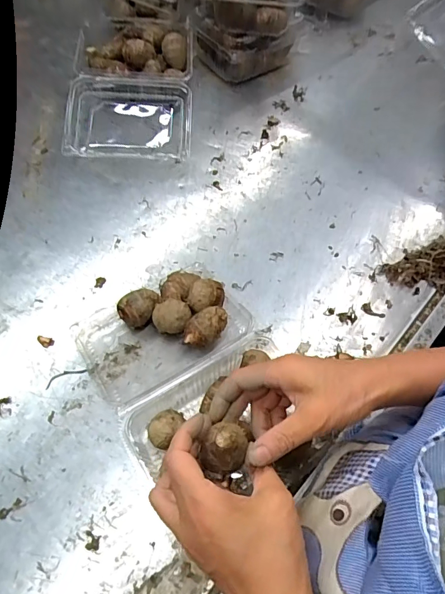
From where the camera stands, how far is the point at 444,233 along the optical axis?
0.550 m

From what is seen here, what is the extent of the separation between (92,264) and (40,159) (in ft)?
0.639

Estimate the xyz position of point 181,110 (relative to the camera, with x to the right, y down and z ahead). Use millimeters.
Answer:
(-60, -277, 612)

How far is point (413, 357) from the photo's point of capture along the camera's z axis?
1.048 feet

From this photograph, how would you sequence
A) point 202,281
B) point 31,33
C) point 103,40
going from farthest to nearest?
point 31,33 > point 103,40 > point 202,281

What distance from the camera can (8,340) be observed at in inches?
17.82

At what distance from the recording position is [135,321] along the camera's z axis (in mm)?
444

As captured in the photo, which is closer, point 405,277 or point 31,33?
point 405,277

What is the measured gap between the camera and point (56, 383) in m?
0.433

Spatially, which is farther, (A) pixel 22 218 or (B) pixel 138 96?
(B) pixel 138 96

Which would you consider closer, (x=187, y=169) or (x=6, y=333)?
(x=6, y=333)

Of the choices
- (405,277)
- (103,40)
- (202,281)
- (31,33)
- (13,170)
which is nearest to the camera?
(202,281)

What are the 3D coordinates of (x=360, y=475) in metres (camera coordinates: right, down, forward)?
(0.103, 0.133, 0.306)

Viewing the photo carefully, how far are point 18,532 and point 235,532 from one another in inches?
9.37

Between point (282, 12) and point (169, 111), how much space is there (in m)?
0.212

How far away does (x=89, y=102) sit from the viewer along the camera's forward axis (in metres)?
0.598

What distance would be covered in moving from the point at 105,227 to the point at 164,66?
0.913 feet

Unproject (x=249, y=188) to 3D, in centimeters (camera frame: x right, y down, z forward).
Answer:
(3.7, -15.2, 57.3)

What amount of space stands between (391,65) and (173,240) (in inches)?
20.41

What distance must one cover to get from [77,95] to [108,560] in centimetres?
58.1

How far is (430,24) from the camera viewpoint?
67.6 centimetres

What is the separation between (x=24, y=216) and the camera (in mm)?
537

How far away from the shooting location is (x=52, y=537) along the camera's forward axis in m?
0.371
